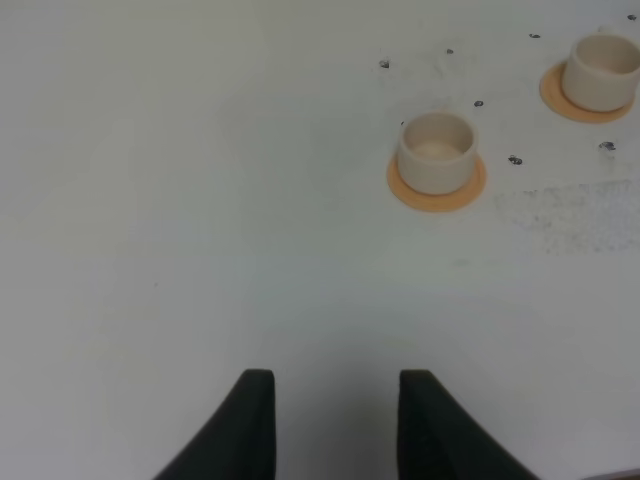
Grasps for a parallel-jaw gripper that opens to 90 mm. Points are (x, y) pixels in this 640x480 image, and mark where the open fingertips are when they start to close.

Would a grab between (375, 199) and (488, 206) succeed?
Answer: No

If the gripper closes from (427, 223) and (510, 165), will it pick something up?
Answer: No

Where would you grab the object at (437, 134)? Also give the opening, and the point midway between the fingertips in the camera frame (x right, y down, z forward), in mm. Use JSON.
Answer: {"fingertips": [[382, 159], [489, 167]], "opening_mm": 76, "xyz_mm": [80, -58, 441]}

